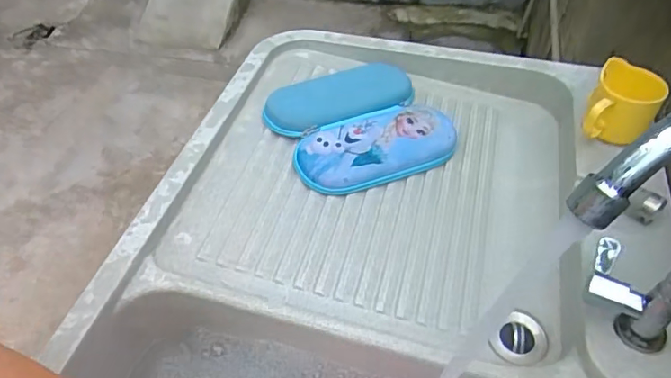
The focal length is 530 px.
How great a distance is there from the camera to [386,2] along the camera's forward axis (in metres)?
2.265

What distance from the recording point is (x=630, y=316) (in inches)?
18.18

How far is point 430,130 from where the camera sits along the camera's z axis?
697mm

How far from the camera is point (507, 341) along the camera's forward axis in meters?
0.542

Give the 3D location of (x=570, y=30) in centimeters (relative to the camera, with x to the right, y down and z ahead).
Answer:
(63.0, -42.5, 140.8)

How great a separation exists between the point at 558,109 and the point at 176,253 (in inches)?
21.72

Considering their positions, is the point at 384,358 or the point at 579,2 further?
the point at 579,2

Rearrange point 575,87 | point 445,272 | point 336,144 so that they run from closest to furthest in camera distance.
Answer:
point 445,272 < point 336,144 < point 575,87

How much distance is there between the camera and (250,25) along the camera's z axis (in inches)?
80.36

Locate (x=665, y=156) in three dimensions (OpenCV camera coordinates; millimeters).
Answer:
(156, -16, 249)

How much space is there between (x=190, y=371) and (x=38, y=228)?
1197 millimetres

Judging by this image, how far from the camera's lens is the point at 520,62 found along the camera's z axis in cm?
79.3

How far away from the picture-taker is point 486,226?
2.127 ft

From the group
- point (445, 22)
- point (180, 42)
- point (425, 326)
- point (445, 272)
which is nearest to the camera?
point (425, 326)

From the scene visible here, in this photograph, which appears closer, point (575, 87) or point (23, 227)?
point (575, 87)

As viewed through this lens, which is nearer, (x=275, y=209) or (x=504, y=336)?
(x=504, y=336)

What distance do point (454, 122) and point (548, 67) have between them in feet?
0.561

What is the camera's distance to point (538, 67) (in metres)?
0.779

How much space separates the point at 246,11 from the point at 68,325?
5.667 ft

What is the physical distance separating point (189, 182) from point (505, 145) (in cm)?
43.4

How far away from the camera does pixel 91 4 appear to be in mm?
2159

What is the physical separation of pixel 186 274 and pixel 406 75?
43.7 cm

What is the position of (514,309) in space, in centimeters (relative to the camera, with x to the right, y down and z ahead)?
(19.2, 12.9, 56.7)
